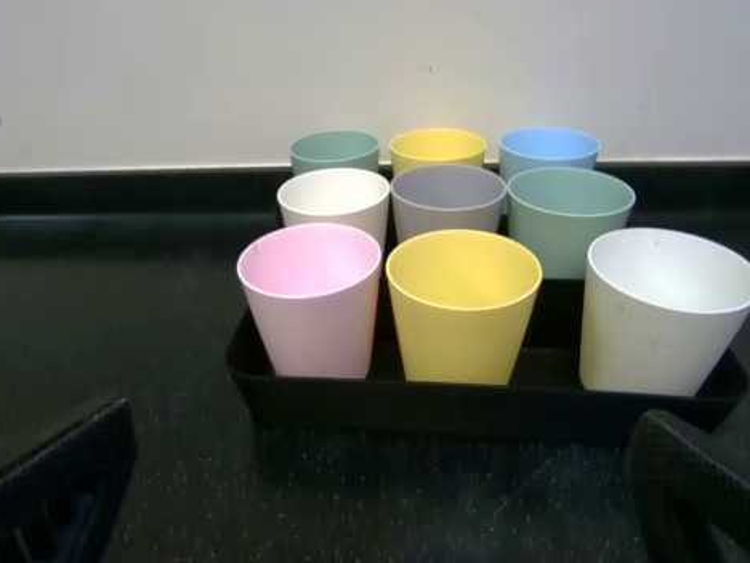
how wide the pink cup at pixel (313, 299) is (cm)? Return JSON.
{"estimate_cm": 6.6}
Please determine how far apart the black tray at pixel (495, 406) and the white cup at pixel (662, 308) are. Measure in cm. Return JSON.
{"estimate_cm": 9.0}
